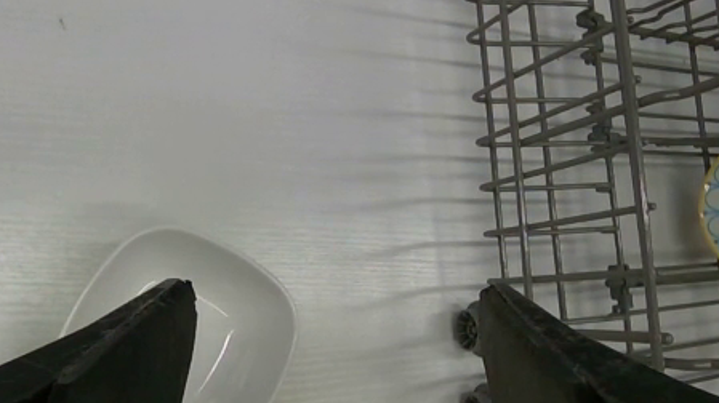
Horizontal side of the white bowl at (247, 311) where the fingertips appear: right
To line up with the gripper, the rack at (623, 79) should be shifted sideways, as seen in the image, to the left.
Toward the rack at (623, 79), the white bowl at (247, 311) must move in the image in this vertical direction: up.
